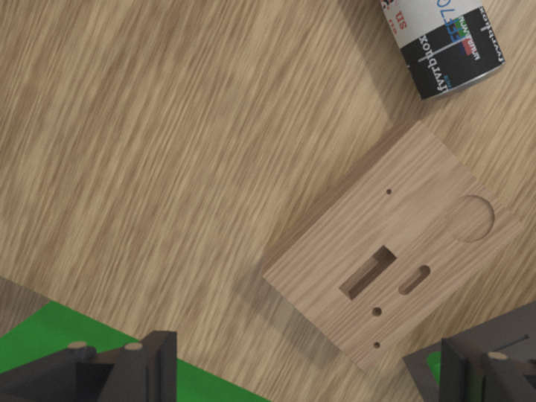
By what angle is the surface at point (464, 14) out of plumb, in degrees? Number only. 77
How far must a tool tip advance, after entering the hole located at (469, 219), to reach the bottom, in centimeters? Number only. 0.3
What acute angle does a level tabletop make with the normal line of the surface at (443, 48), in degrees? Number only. 64
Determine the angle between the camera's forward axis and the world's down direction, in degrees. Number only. 9
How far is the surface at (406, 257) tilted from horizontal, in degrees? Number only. 0
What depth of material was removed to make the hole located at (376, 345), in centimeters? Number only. 0.6
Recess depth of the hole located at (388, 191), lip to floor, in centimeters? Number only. 0.4
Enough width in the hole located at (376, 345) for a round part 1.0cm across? no
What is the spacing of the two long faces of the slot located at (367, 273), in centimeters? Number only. 1.5
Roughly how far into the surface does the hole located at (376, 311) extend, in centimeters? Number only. 0.8
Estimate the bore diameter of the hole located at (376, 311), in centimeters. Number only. 0.8
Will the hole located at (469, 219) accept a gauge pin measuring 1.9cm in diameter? yes
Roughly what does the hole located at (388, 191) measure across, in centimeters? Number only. 0.4
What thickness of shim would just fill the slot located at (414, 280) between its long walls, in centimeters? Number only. 1.0
